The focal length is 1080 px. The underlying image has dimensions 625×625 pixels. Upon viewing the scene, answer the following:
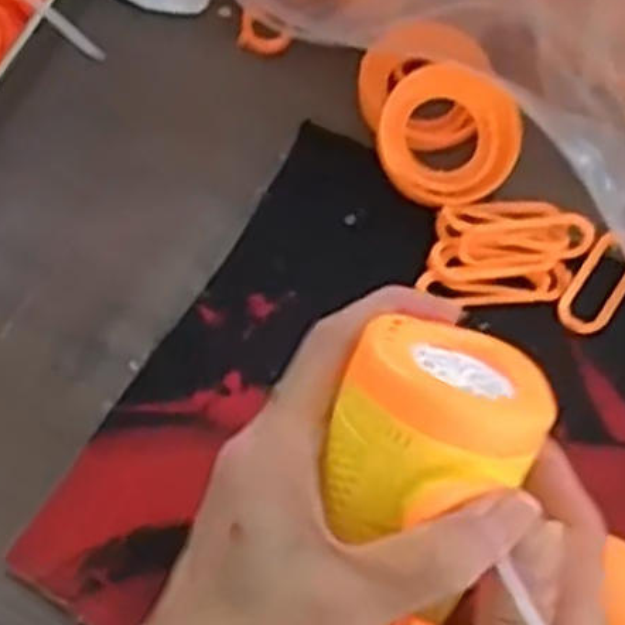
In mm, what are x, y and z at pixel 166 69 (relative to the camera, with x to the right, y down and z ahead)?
(-67, -110, 497)

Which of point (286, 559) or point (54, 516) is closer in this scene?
point (286, 559)

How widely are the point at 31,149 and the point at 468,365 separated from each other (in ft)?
0.837

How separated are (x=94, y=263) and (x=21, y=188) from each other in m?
0.051

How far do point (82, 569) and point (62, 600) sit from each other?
1.3 centimetres

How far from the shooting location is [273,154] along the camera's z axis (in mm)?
472

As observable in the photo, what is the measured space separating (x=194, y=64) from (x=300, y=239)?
10.7 centimetres

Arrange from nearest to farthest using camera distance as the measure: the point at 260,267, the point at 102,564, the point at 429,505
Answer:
the point at 429,505
the point at 102,564
the point at 260,267

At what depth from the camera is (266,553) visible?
0.285 metres

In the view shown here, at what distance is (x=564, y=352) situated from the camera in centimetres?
43.2

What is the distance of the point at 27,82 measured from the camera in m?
0.492

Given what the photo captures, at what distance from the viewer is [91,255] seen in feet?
1.469

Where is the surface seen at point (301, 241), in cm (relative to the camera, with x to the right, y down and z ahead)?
(-0.5, -3.0, 45.2)

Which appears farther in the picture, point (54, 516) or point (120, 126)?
point (120, 126)

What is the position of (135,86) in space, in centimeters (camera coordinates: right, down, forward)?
(-8.0, -10.1, 49.1)

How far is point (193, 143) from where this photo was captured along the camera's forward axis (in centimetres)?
47.3

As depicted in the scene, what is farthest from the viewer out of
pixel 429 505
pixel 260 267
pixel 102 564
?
pixel 260 267

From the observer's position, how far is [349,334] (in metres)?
0.311

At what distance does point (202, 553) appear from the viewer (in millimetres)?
297

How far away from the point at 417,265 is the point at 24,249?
16.4 centimetres

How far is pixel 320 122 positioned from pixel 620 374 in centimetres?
16.9

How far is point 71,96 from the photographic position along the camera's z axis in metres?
0.489
